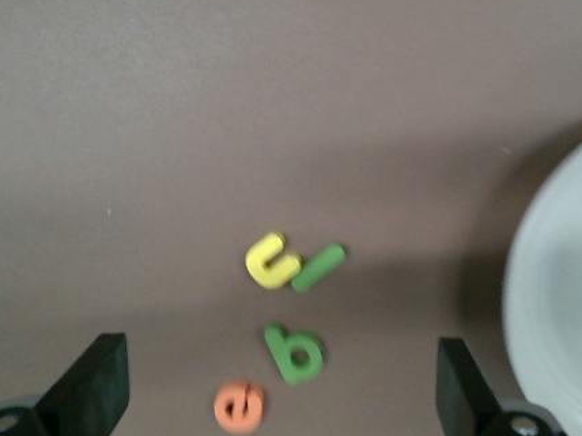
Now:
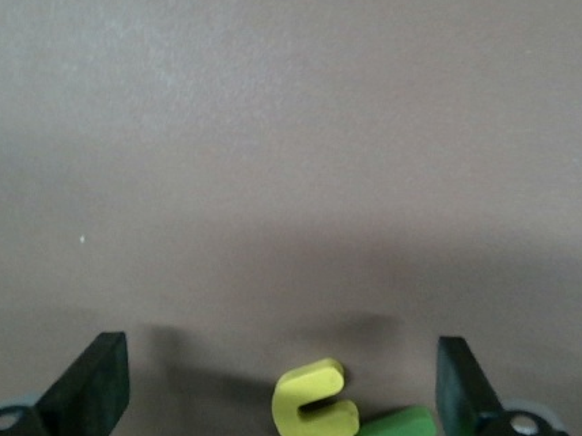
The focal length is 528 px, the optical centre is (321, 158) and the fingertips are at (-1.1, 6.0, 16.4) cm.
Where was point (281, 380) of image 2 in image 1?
[248, 252]
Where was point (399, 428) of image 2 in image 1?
[323, 258]
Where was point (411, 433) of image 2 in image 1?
[330, 258]
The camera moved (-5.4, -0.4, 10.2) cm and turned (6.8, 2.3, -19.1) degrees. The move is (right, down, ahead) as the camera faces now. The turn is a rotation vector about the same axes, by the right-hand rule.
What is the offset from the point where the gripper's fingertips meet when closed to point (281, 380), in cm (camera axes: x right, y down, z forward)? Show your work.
In image 1: (248, 252)
Lens distortion: small
Without the rotation = (248, 252) rotated by (-6.8, -2.3, 19.1) degrees = (186, 284)
Shift in y = 284 - 380 = -96 px
Pixels from centre = 284 - 158 = 126 px
Depth = (focal length * move down - pixels from centre * move ahead) / shift = (528 * (-0.4) - 126 * 10.2) / (-96) = (-211.2 - 1285.2) / (-96) = -1496.4 / (-96) = 15.6 cm
Right of the camera = (x - centre x) * depth / focal length = (281 - 321) * 15.6 / 528 = -1.2 cm
Down from the camera = (y - centre y) * depth / focal length = (380 - 158) * 15.6 / 528 = 6.6 cm
Offset = (right, down, depth) - fingertips = (-1.2, 6.6, 15.6) - (-1.1, 6.0, 16.4) = (-0.1, 0.6, -0.8) cm
Between the fingers? yes
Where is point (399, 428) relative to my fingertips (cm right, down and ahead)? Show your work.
In image 1: (323, 258)
Lens distortion: small
Without the rotation = (323, 258) rotated by (-6.8, -2.3, 19.1) degrees = (257, 315)
Shift in x = 257 - 399 = -142 px
Pixels from centre = 257 - 321 = -64 px
Depth = (focal length * move right - pixels from centre * move ahead) / shift = (528 * (-5.4) - (-64) * 10.2) / (-142) = (-2851.2 - (-652.8)) / (-142) = -2198.4 / (-142) = 15.5 cm
Right of the camera = (x - centre x) * depth / focal length = (399 - 321) * 15.5 / 528 = 2.3 cm
Down from the camera = (y - centre y) * depth / focal length = (428 - 158) * 15.5 / 528 = 7.9 cm
Offset = (right, down, depth) - fingertips = (2.3, 7.9, 15.5) - (-1.1, 6.0, 16.4) = (3.4, 1.9, -0.9) cm
Between the fingers? no
